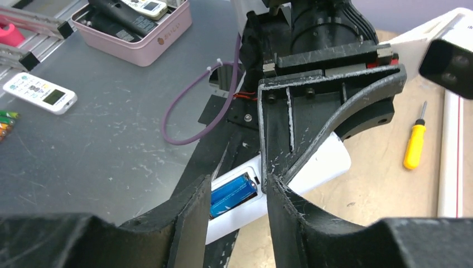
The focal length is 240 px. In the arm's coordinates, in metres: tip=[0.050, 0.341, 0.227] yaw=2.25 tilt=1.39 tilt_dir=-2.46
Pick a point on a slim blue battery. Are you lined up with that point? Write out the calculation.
Slim blue battery: at (230, 195)
Where the gripper would land if lowered straight down: (238, 205)
Error right in the picture ≈ -0.006 m
Error up in the picture ≈ 0.007 m
Picture right, in the arm's axes = (cos(yaw), sin(yaw)) = (cos(2.25), sin(2.25)) = (-0.628, 0.778)
Picture up, in the arm's axes = (-sin(yaw), cos(yaw)) = (-0.778, -0.628)
Move = error right × picture right + error up × picture up = -0.006 × (-0.628, 0.778) + 0.007 × (-0.778, -0.628) = (-0.002, -0.009) m
New position = tip + move = (0.050, 0.341) + (-0.002, -0.009) = (0.048, 0.332) m
Length of the move = √((-0.002)² + (-0.009)²) = 0.009 m
Lined up (within 0.02 m)? 0.009 < 0.02, so yes
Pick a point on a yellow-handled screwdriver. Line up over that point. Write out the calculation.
Yellow-handled screwdriver: at (416, 140)
Where the gripper would land if lowered straight down: (238, 205)
Error right in the picture ≈ 0.282 m
Error up in the picture ≈ 0.146 m
Picture right, in the arm's axes = (cos(yaw), sin(yaw)) = (cos(2.25), sin(2.25)) = (-0.628, 0.778)
Picture up, in the arm's axes = (-sin(yaw), cos(yaw)) = (-0.778, -0.628)
Move = error right × picture right + error up × picture up = 0.282 × (-0.628, 0.778) + 0.146 × (-0.778, -0.628) = (-0.291, 0.128) m
New position = tip + move = (0.050, 0.341) + (-0.291, 0.128) = (-0.241, 0.469) m
Length of the move = √((-0.291)² + 0.128²) = 0.318 m
Lined up before moving (within 0.02 m)? 0.318 ≥ 0.02, so no
